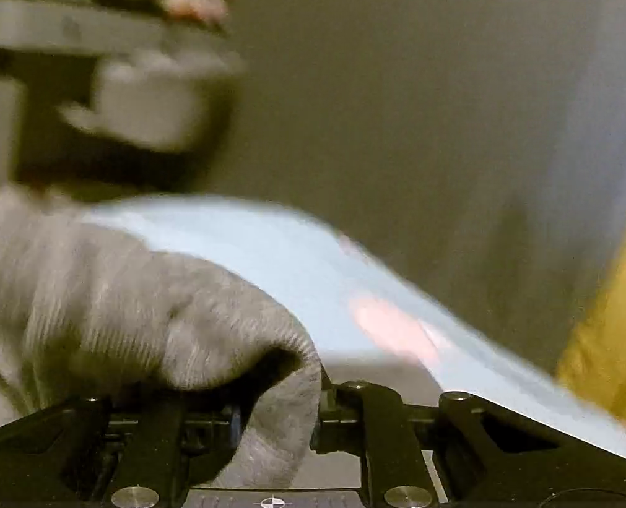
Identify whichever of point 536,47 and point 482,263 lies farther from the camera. Point 482,263.
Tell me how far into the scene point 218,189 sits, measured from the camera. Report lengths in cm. 165.2 cm.
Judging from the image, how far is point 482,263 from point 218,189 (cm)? 95.6 cm.
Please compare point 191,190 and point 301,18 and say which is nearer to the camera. Point 301,18.
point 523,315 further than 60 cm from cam Yes.
